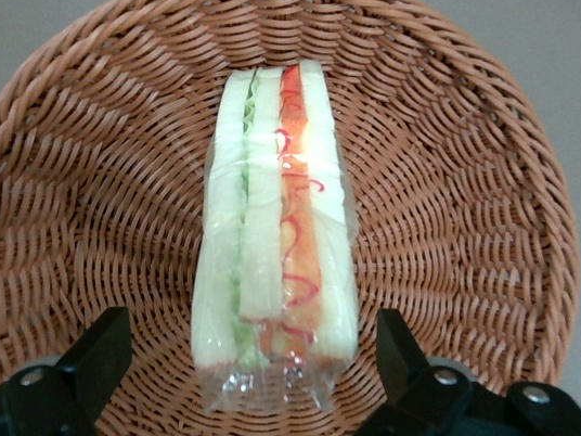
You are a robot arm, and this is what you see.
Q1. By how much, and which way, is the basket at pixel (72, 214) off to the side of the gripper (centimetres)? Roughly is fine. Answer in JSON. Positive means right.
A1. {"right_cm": -10}

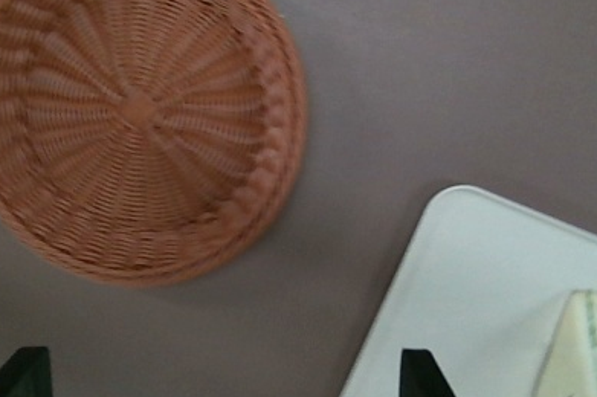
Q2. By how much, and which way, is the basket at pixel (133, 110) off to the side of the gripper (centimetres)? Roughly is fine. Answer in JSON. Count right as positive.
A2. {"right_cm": -11}

